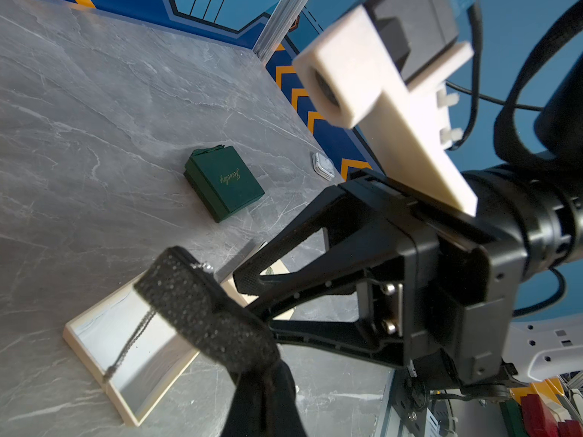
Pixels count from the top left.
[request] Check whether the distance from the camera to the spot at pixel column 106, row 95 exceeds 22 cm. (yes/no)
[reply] yes
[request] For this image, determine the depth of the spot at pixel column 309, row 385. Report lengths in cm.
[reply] approximately 31.9 cm
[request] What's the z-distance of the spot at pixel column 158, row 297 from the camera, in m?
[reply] approximately 0.070 m
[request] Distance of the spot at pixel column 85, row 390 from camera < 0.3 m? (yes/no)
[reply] yes
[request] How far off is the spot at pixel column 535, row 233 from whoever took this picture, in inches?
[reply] approximately 5.1 in
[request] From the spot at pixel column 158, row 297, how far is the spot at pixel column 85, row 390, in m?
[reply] approximately 0.188 m
